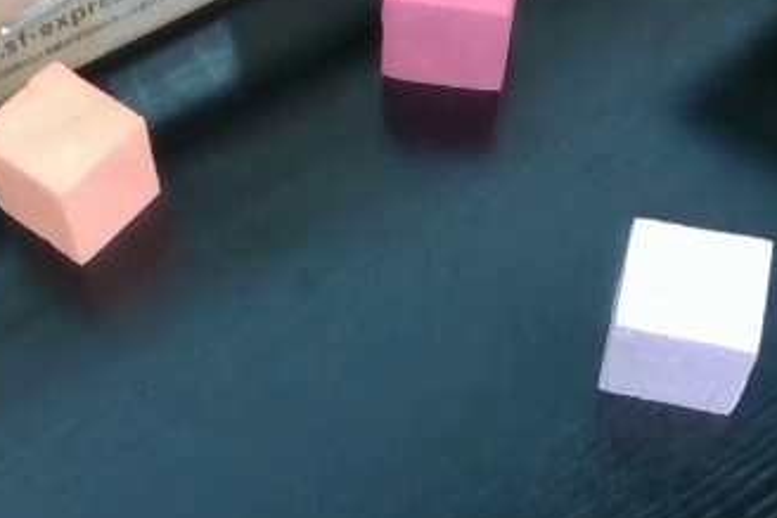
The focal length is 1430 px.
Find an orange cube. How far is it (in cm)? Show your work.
Pixel: (62, 152)
Opposite edges: (10, 101), (131, 222)
Size in pixels = √((131 − 10)² + (222 − 101)²) = 171 px
True size ≈ 5.0 cm
Depth = focal length × true size ÷ size in pixels = 1430 × 5.0 ÷ 171 = 41.8 cm
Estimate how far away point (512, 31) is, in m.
0.472
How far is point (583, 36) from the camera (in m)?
0.467
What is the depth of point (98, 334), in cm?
42.0
